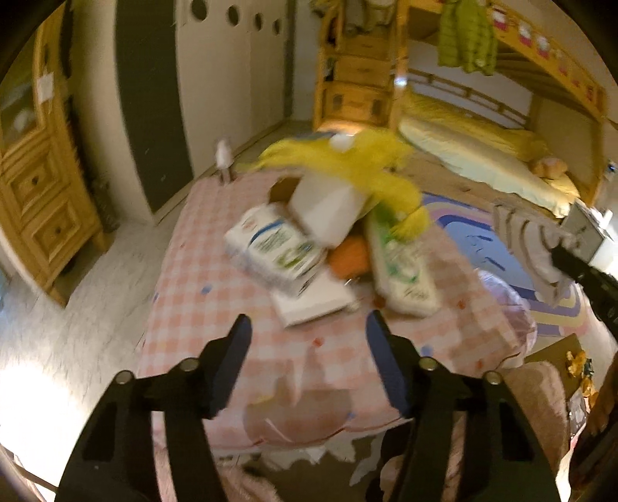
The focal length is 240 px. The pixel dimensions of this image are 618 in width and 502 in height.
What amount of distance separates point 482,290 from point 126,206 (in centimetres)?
144.4

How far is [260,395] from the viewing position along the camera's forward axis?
183 mm

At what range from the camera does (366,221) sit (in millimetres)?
257

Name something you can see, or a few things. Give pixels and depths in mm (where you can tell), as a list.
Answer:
- table (193, 278): 273 mm
- white block (328, 209): 236 mm
- striped cloth (520, 232)

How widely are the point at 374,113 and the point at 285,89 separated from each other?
47.86 inches

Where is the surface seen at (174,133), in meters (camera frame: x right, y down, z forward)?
(-0.676, -0.646, 0.934)

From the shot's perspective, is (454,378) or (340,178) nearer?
(454,378)

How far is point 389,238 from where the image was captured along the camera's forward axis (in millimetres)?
248

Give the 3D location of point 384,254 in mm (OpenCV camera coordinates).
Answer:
(76, -6, 230)

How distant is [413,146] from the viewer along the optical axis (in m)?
1.16

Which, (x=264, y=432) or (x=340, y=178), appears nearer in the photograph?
(x=264, y=432)

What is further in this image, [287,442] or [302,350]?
[302,350]

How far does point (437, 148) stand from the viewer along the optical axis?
109.0cm

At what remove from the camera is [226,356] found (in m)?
0.08

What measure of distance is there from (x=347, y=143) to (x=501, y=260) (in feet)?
4.03

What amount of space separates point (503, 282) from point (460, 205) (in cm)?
100.9

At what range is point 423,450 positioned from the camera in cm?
4.0

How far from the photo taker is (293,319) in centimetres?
23.7
